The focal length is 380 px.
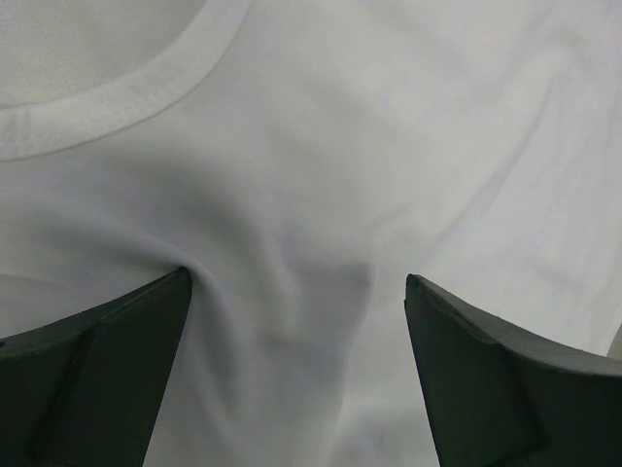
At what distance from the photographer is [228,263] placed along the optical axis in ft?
0.532

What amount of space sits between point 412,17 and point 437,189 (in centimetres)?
8.9

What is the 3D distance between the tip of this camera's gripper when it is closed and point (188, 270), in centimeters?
4.3

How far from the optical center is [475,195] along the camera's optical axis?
237 mm

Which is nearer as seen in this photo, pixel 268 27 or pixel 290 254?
pixel 268 27

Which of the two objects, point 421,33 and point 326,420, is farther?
point 326,420

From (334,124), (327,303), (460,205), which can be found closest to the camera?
(334,124)

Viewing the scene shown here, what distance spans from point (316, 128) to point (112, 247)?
0.316 feet

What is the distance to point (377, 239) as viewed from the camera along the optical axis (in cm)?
20.3

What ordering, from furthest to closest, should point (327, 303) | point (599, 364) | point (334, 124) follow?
point (327, 303), point (334, 124), point (599, 364)

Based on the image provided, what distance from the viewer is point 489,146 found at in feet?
0.764

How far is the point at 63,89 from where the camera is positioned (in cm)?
11.9

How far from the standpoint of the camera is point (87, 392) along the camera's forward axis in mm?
84

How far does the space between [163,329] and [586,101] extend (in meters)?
0.324

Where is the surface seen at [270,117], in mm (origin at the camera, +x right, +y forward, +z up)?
(-16, 157, 49)

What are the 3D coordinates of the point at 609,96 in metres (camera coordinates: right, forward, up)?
(0.236, 0.295, 0.109)

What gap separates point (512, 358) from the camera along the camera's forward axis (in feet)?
0.232

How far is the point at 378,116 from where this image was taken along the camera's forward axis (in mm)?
185

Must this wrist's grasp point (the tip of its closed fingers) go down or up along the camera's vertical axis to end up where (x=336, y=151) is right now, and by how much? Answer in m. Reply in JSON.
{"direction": "up", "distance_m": 0.057}

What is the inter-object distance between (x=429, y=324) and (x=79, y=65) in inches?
5.42

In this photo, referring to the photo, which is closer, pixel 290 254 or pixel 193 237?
pixel 193 237

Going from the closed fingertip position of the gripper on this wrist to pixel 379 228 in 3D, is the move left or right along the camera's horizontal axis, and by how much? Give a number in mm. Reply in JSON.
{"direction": "right", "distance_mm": 43}

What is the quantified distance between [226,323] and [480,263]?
0.177 metres

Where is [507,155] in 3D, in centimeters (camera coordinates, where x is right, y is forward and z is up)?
(12.8, 24.4, 5.2)

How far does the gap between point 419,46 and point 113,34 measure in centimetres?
13.9

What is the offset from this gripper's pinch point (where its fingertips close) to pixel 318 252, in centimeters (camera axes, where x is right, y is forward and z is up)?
(1.0, 3.5, 1.0)

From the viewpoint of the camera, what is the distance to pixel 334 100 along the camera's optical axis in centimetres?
17.0
